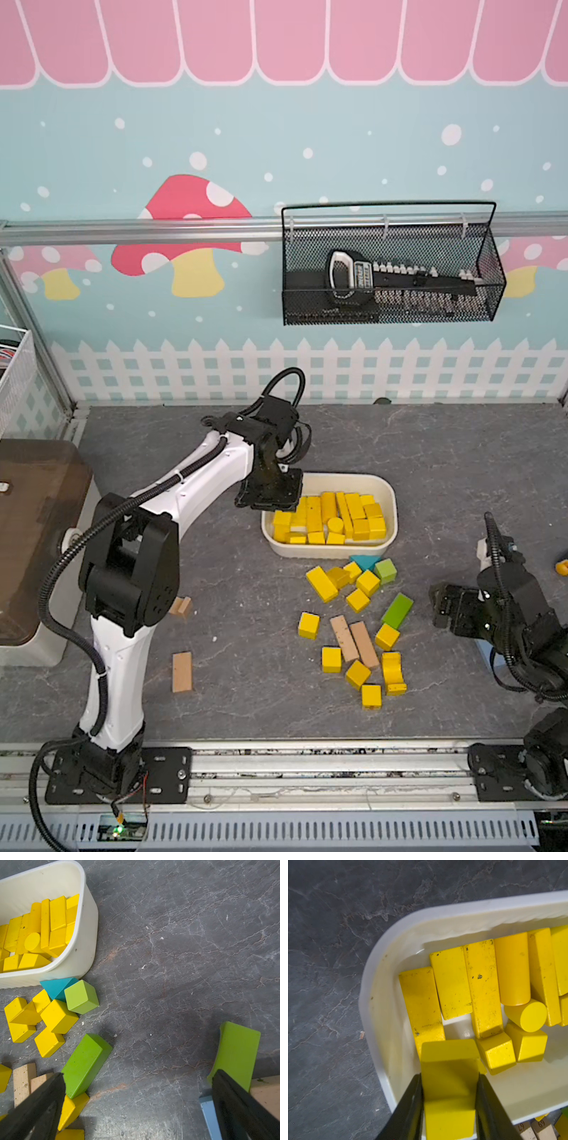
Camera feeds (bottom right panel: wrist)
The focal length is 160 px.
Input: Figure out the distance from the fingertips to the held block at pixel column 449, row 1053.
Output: 2.6 cm
